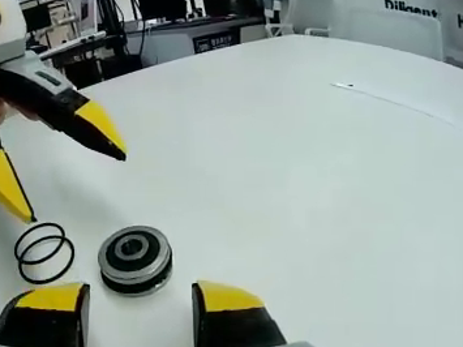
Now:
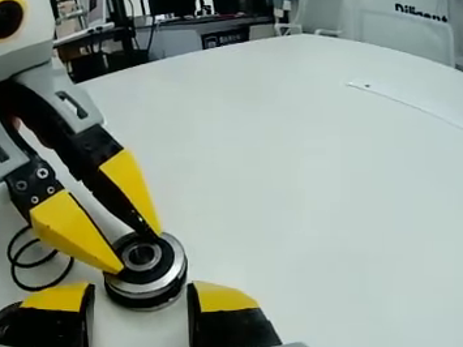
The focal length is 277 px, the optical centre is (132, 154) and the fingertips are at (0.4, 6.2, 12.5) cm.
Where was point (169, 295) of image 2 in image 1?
[157, 280]
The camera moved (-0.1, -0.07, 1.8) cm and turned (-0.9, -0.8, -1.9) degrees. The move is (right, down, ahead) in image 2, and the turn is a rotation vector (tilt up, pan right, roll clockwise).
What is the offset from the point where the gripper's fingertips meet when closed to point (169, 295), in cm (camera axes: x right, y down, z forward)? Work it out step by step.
In image 1: (157, 280)
Lens distortion: too large to triangulate
Depth by eye ≈ 11.9 cm
Right of the camera ≈ 1.8 cm
Down from the camera ≈ 6.7 cm
From the fingertips = (right, down, depth) − fingertips = (1.8, 6.7, 11.9) − (0.4, 6.2, 12.5) = (1.4, 0.5, -0.6) cm
Between the fingers? yes
